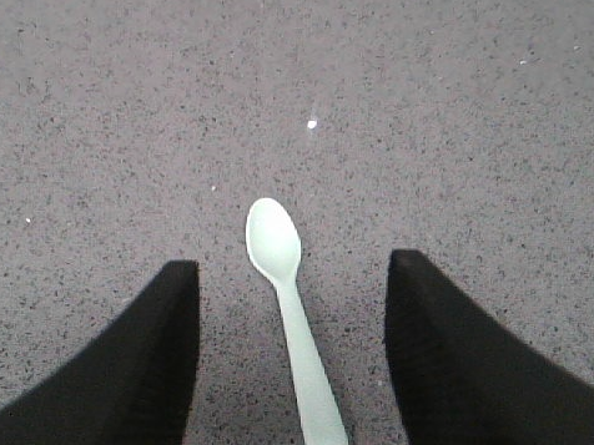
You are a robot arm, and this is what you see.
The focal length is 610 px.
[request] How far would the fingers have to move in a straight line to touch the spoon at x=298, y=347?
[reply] 9.1 inches
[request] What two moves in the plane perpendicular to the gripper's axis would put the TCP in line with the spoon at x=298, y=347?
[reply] right: 0.2 inches / down: 6.2 inches
